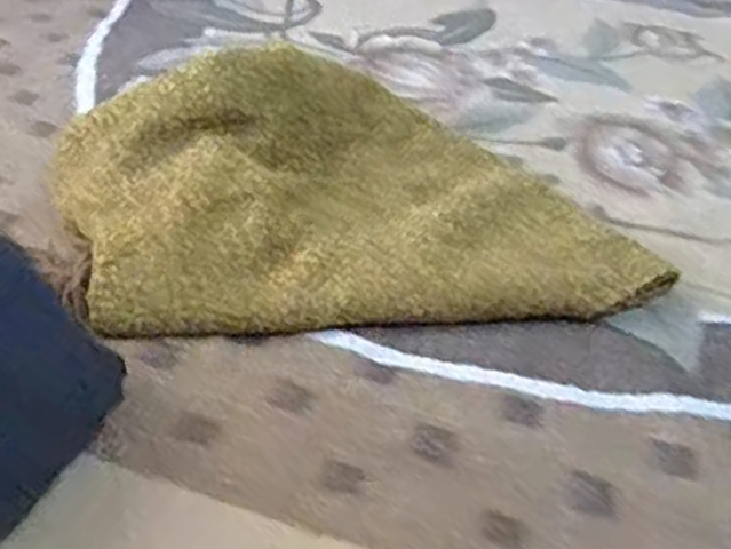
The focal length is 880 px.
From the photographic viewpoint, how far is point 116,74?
0.997 meters

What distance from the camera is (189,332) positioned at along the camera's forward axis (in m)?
0.669

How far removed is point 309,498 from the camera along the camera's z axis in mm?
577

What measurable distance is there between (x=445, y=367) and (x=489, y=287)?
3.24 inches

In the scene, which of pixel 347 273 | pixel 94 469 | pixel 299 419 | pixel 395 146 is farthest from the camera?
pixel 395 146

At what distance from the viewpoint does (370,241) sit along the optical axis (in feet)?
2.465

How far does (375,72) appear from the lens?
1.091 metres

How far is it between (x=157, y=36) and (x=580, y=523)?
812 millimetres

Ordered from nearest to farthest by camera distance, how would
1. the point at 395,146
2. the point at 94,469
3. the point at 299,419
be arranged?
the point at 94,469
the point at 299,419
the point at 395,146

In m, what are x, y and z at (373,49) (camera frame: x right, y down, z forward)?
(0.010, -0.297, 1.143)

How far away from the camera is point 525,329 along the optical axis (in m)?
0.722

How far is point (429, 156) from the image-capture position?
34.97 inches

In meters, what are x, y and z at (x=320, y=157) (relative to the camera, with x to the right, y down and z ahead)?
(-0.045, -0.117, 0.866)

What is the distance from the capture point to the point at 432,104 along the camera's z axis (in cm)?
102.3

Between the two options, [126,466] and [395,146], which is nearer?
[126,466]

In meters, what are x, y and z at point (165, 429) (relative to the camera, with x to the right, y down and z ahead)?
(-0.138, 0.106, 0.606)

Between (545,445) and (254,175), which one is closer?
(545,445)

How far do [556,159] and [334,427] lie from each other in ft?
1.541

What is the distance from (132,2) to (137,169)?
1.734 ft

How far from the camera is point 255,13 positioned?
120.5cm

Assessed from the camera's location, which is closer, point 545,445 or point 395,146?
point 545,445

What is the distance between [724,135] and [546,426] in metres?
0.575

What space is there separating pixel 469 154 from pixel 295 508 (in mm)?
456
